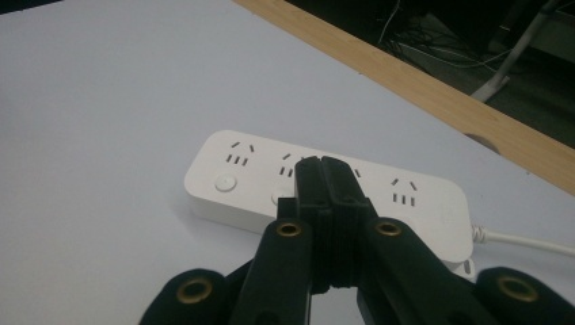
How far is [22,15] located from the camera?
1.304 ft

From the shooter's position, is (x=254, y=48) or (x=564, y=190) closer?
(x=564, y=190)

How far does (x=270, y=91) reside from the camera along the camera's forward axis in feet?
1.07

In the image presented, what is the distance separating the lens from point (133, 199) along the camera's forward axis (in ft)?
0.77

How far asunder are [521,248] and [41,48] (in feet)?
1.76

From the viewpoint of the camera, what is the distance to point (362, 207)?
0.07m

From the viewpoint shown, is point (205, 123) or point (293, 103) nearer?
point (205, 123)

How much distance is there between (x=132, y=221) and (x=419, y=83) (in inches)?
14.33

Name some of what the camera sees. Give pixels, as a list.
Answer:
- power strip [381,203]

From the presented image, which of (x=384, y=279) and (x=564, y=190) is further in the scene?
(x=564, y=190)

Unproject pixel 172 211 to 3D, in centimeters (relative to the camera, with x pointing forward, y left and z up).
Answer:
(22.8, 8.9, -3.9)

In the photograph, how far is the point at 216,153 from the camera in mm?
226

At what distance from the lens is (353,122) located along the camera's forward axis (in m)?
0.30

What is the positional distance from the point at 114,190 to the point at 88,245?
0.155 feet

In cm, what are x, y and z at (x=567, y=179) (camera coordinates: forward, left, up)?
(29.2, -28.0, -1.7)

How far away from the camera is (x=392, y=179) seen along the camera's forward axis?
22.0 centimetres

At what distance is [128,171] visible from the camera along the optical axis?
0.25m

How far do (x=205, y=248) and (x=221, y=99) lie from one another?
6.51 inches
